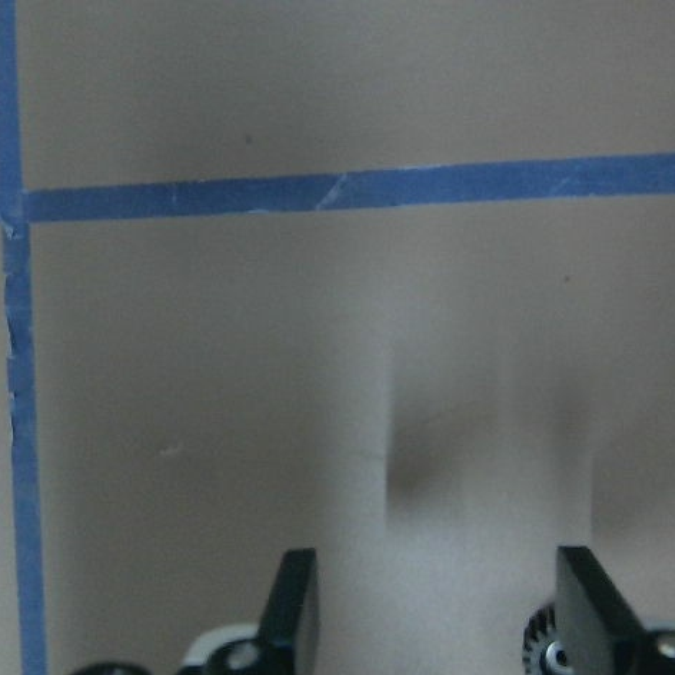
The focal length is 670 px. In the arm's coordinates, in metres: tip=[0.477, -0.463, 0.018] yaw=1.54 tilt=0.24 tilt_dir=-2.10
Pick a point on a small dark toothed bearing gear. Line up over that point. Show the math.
Small dark toothed bearing gear: pixel (547, 665)
Spot straight below the gripper: (447, 551)
Error right in the picture ~ 0.026 m
Error up in the picture ~ -0.027 m
Picture right, in the arm's axes = (cos(yaw), sin(yaw)) = (cos(1.54), sin(1.54)) = (0.031, 1.000)
Picture up, in the arm's axes = (-sin(yaw), cos(yaw)) = (-1.000, 0.031)
Move = error right * picture right + error up * picture up = 0.026 * (0.031, 1.000) + (-0.027) * (-1.000, 0.031) = (0.028, 0.025) m
Goal = tip + move = (0.477, -0.463) + (0.028, 0.025) = (0.505, -0.438) m
Length of the move = sqrt(0.028**2 + 0.025**2) = 0.038 m
Lined up already (within 0.02 m)? 0.038 >= 0.02, so no
